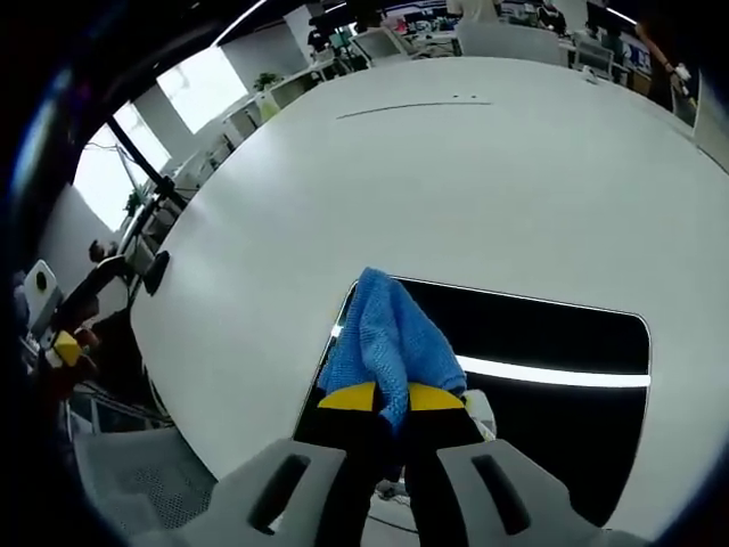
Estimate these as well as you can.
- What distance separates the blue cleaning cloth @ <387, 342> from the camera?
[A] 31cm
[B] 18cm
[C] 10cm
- [C] 10cm
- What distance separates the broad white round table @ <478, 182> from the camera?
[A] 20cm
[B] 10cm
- [A] 20cm
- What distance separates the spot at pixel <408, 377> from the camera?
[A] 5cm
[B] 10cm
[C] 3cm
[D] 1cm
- [B] 10cm
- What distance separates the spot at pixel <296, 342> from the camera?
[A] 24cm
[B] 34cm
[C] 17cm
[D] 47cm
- [C] 17cm
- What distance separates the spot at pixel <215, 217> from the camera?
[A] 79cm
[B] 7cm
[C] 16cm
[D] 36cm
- [D] 36cm
